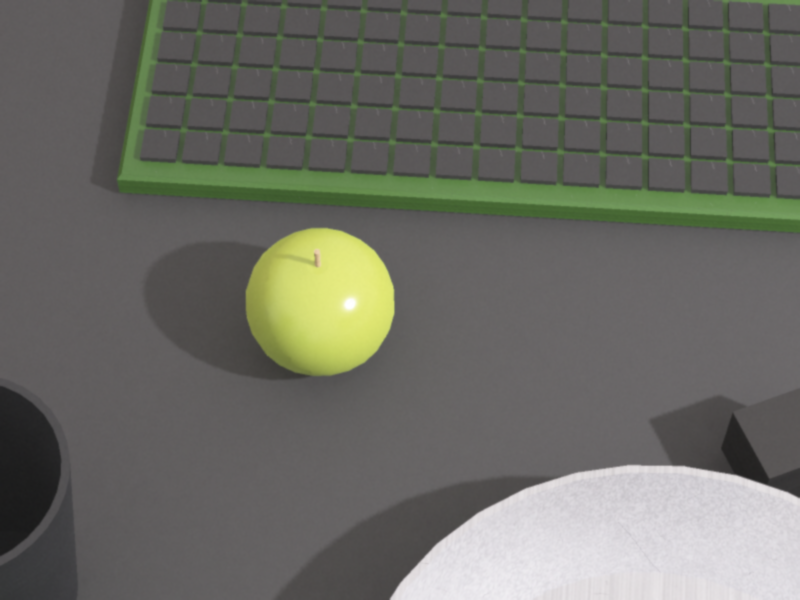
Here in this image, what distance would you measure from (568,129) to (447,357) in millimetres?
124

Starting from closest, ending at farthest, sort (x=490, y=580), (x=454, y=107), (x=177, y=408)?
(x=490, y=580) < (x=177, y=408) < (x=454, y=107)

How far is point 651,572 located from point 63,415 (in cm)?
25.3

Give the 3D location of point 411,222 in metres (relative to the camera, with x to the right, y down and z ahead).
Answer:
(0.005, -0.035, 0.845)

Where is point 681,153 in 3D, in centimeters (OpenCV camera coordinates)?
(12.7, -6.6, 84.5)

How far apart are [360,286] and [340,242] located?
2.2 cm

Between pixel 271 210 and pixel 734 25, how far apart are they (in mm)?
236

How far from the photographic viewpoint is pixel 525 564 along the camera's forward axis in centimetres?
73.7

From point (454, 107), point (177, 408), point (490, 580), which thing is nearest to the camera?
point (490, 580)

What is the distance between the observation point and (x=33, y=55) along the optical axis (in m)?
0.895

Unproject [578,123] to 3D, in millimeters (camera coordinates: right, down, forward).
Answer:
(81, -80, 854)

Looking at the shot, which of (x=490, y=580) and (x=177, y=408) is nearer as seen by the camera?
(x=490, y=580)

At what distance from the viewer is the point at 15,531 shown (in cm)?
76.0

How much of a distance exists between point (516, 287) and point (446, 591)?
163 mm

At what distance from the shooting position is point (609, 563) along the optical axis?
0.748 meters

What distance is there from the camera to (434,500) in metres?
0.772

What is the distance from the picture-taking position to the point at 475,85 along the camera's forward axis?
0.865 m

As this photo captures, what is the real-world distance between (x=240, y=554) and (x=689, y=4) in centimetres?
34.3

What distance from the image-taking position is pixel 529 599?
745 mm

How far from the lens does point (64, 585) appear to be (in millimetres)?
711

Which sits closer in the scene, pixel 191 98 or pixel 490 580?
pixel 490 580

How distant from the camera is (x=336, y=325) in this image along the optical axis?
761mm
